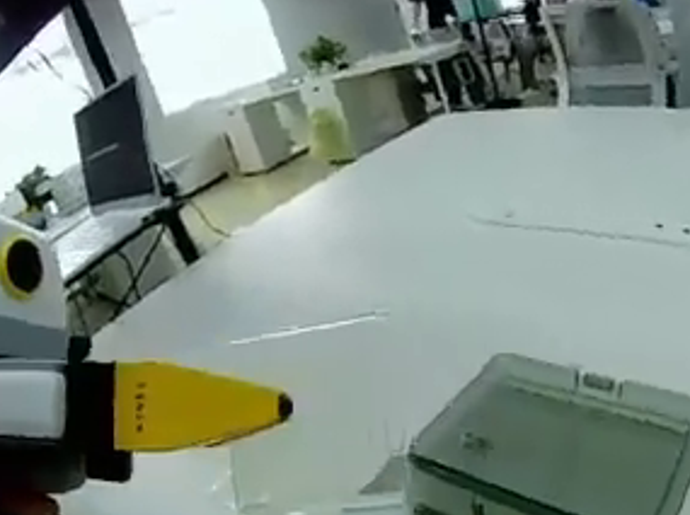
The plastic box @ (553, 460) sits 0.275 m from the camera.
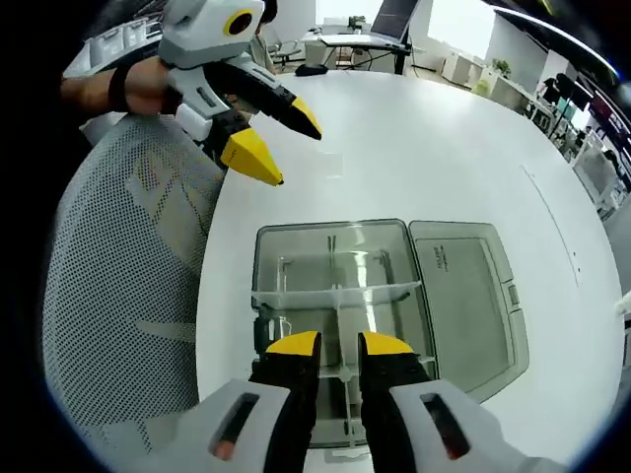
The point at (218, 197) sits 0.250 m from the camera.
